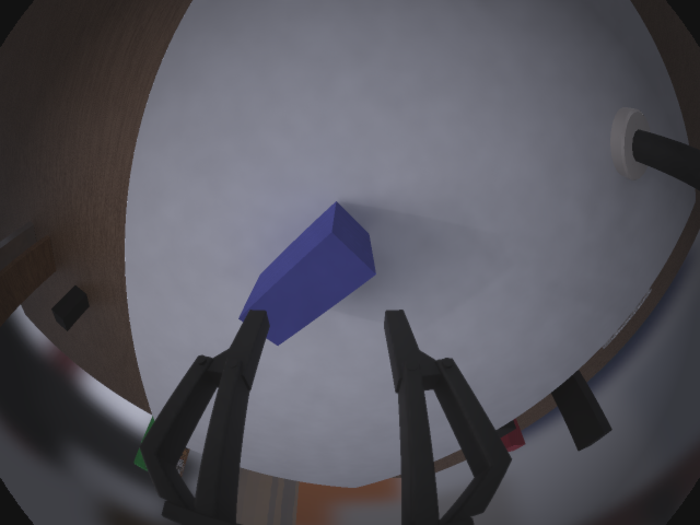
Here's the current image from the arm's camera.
Give me the direct distance from the block at [313, 273] to the surface at [276, 337]. Answer in m. A rough figure will do. Answer: Roughly 0.07 m
Which lies at a shorter distance from the camera: the surface at [348, 183] or the block at [313, 273]? Answer: The block at [313, 273]
distance camera the surface at [458, 197]
Answer in m. A rough figure will do. Answer: Roughly 0.20 m
Identify whichever of the surface at [526, 89] and the surface at [150, 214] lies farther from the camera. Answer: The surface at [150, 214]
